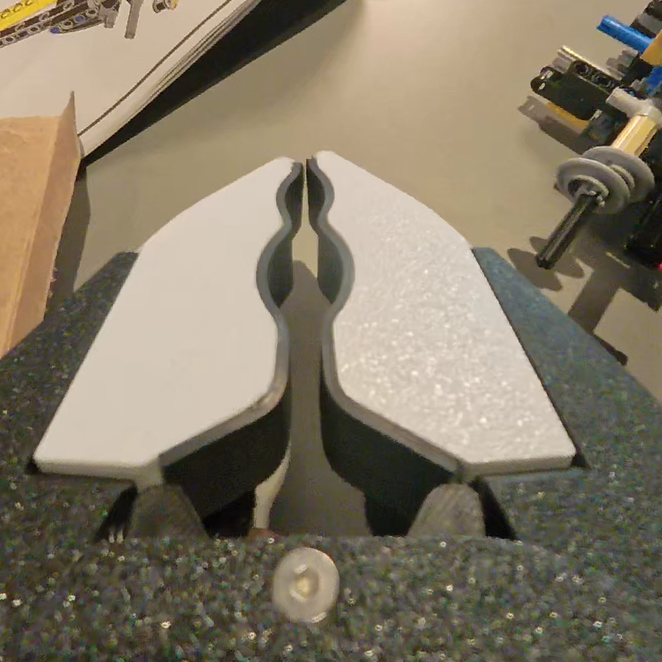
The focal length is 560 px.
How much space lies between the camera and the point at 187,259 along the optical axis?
0.303 feet

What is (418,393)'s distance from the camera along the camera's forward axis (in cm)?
7.5

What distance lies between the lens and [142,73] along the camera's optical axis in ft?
0.570

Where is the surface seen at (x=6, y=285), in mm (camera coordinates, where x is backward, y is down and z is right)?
(-162, -15, -96)

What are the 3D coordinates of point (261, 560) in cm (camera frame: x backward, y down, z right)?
(-5.7, 2.0, -0.7)

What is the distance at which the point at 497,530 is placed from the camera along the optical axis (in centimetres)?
6.6

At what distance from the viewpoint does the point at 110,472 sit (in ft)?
0.221

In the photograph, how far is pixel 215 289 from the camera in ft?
0.286

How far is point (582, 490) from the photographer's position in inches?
2.65

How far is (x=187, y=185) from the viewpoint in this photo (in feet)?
0.587

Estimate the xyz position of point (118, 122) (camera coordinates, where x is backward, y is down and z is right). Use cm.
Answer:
(-17.4, -7.1, -7.2)

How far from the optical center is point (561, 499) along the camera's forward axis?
6.7cm
